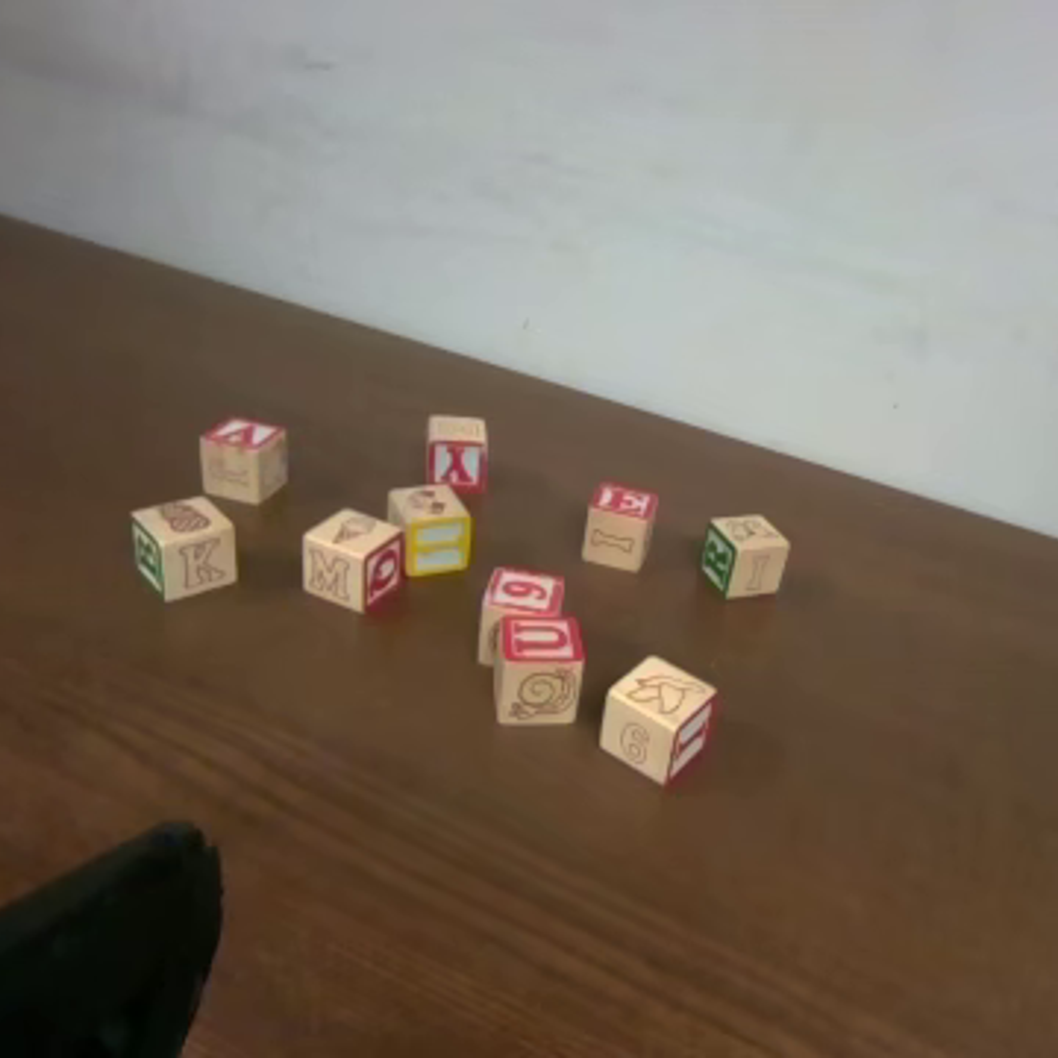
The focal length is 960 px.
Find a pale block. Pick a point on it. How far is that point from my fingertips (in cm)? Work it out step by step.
Where the fingertips would meet: pixel (671, 875), depth ≈ 9.5 cm
Pale block: pixel (183, 530), depth ≈ 39.0 cm
Ahead = object depth - fingertip depth = 39.0 - 9.5 = 29.5 cm
Right of the fingertips ≈ -20.1 cm
Down from the fingertips ≈ -3.3 cm
Straight-line distance = √(ahead² + right² + down²) = √(29.5² + (-20.1)² + (-3.3)²) = 35.8 cm
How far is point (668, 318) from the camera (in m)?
0.644
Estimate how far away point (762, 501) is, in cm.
58.3
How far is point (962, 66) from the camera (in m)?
0.523
